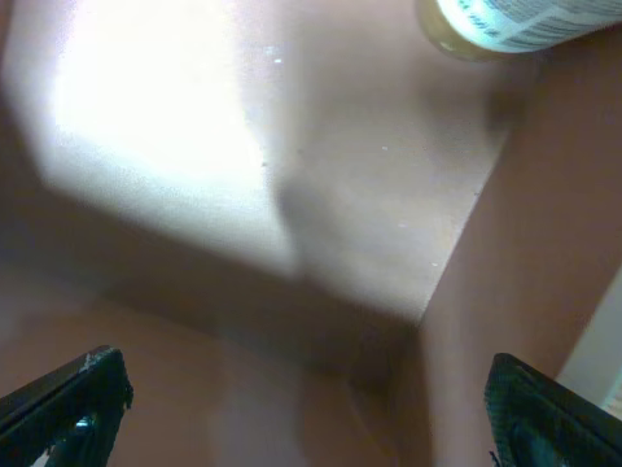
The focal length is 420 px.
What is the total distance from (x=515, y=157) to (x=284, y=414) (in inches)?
4.82

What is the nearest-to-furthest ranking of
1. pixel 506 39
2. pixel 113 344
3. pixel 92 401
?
pixel 92 401 → pixel 506 39 → pixel 113 344

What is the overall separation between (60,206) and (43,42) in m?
0.061

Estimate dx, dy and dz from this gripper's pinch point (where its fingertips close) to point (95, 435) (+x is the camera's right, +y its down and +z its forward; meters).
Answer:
(-0.041, 0.006, -0.011)

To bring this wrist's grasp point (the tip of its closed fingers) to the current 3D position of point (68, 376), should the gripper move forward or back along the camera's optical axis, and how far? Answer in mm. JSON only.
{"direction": "back", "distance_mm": 20}

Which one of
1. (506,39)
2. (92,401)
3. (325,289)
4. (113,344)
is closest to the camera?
(92,401)

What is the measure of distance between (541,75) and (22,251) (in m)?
0.211

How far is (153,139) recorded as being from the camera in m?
0.159

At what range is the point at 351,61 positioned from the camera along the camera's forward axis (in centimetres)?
15.2

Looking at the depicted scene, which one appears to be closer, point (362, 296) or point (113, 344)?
point (113, 344)

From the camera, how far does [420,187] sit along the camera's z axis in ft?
0.535

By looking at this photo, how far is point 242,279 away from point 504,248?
0.098 m

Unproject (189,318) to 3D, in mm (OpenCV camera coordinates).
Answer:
(-51, 36, 175)

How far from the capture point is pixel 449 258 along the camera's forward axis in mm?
171

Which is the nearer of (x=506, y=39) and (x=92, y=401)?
(x=92, y=401)

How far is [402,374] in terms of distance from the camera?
0.177 m

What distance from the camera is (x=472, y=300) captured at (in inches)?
5.64

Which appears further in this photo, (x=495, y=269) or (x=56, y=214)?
(x=56, y=214)

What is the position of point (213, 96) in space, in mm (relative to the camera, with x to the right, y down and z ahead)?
(-36, -51, 155)

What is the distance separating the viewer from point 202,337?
0.564 feet

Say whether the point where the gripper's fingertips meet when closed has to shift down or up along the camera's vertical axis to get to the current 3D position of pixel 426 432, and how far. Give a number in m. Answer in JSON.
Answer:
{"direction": "down", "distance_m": 0.033}

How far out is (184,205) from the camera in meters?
0.164

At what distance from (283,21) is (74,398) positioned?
133 mm

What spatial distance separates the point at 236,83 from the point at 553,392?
135 millimetres

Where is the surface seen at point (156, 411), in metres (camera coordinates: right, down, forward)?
(-0.047, 0.054, 0.127)

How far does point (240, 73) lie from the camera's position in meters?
0.153

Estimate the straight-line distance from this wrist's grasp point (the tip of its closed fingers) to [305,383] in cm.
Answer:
8.2
